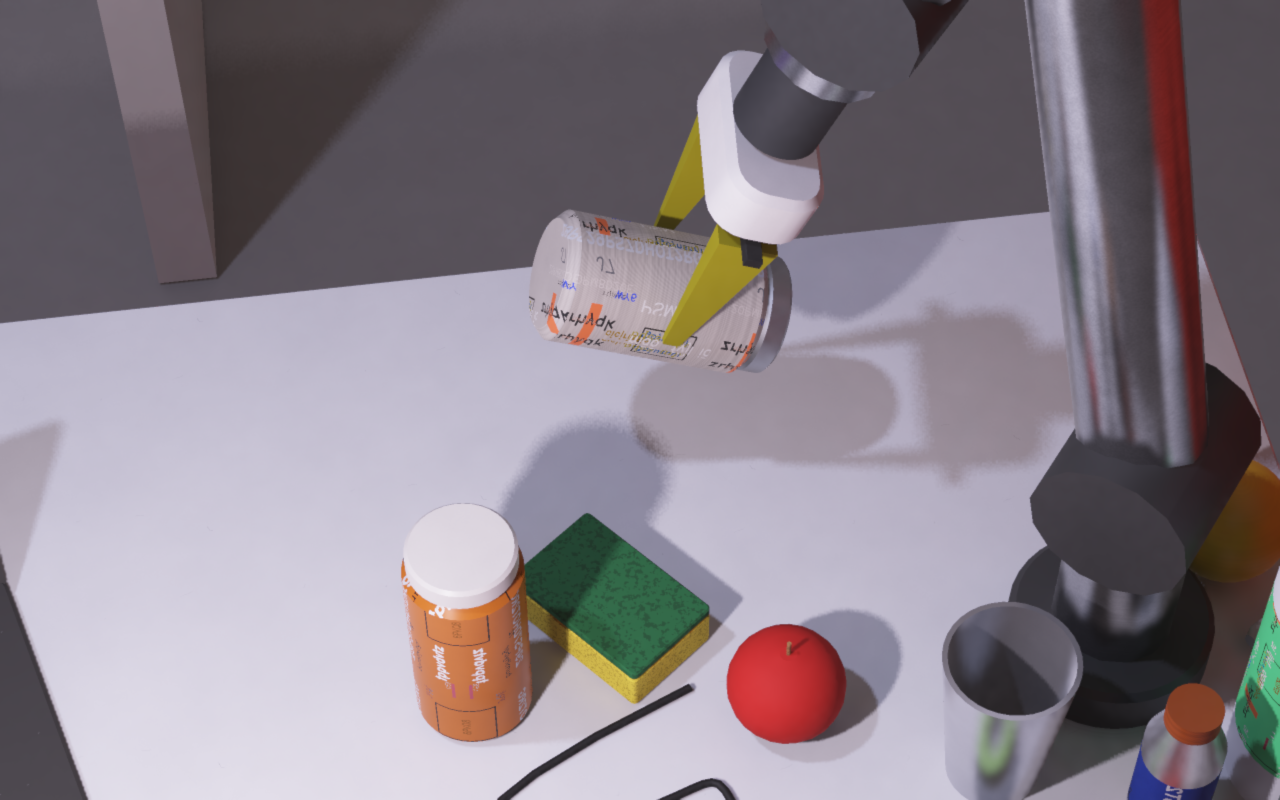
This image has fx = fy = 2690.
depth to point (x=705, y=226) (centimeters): 268
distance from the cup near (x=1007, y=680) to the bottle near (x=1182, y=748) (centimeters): 12
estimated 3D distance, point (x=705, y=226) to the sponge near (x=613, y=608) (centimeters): 119
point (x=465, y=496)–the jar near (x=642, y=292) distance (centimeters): 20
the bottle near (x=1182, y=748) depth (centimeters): 140
